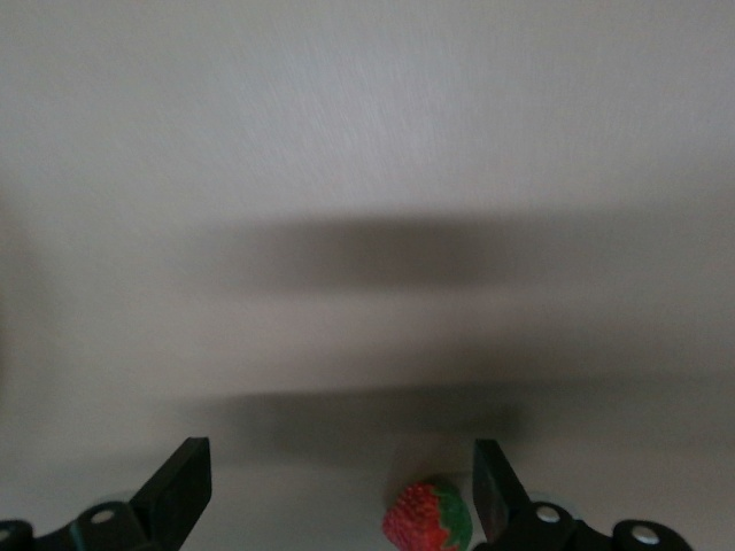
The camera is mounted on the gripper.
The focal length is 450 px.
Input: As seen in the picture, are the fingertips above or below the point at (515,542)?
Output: Above.
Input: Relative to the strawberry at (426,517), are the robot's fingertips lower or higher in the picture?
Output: Higher.
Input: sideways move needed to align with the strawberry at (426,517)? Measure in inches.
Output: Right: 1.3 inches.
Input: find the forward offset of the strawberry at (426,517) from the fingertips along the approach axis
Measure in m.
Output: 0.012 meters.
